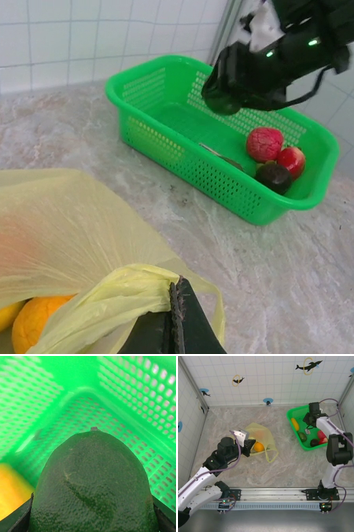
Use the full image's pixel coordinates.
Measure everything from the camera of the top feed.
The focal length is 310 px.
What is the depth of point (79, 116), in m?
0.57
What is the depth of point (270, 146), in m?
0.56
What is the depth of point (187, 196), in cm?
49.8
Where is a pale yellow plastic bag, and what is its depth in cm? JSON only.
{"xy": [19, 237], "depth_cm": 25.2}
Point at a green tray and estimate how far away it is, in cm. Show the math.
Position in the image: (153, 138)
Endpoints: (110, 77), (324, 195)
Span in the image = sqrt((324 - 110)^2 + (195 - 77)^2) = 244 px
True span: about 37.4 cm
Distance = focal length * true span / span in the image = 310 * 37.4 / 244 = 47.5 cm
